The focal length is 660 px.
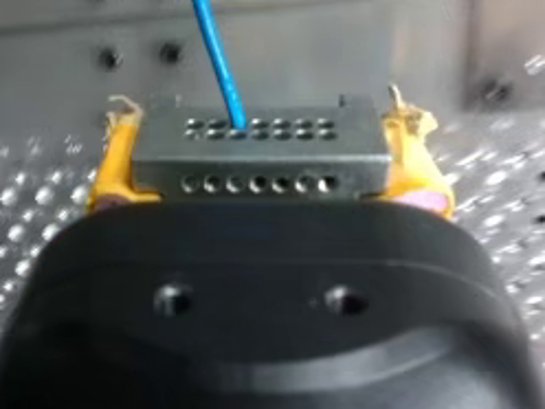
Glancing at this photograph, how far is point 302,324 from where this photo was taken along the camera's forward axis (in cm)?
7.4

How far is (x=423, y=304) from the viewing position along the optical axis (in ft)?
0.256

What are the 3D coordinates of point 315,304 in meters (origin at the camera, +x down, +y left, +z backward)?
(0.012, -0.005, -0.077)

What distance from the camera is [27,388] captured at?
0.073 meters

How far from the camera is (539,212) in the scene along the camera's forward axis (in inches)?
11.89

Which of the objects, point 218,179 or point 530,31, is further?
point 530,31

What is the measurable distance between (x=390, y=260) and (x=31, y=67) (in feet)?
0.902

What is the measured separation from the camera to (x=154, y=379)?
0.226 feet

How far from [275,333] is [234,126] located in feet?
0.209

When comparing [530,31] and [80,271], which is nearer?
[80,271]

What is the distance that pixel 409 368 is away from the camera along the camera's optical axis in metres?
0.071

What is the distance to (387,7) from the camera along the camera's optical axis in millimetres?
282

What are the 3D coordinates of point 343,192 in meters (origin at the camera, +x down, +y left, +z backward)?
(-0.002, -0.013, -0.123)

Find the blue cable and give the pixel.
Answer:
(212, 38)

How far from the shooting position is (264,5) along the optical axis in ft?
0.949

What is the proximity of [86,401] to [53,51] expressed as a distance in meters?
0.271

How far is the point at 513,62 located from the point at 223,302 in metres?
0.238

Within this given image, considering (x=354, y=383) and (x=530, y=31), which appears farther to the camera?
(x=530, y=31)
